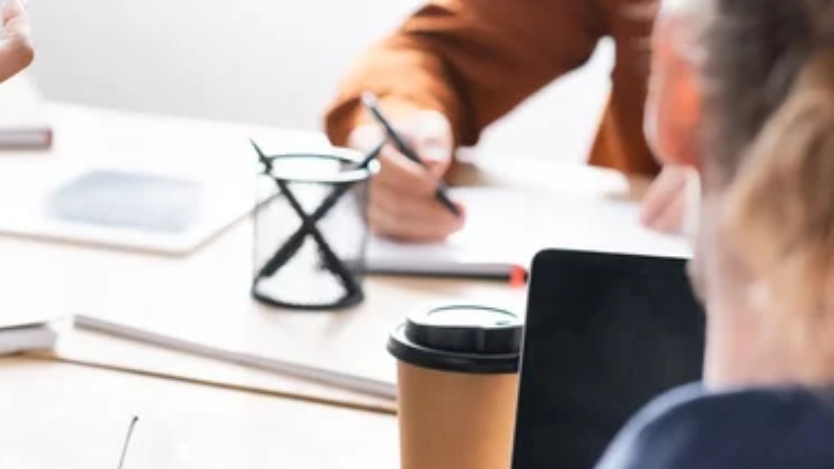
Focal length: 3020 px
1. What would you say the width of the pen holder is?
The pen holder: about 0.08 m.
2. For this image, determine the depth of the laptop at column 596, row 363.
I'd estimate 1.73 m.
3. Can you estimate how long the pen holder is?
Maybe 0.12 m.
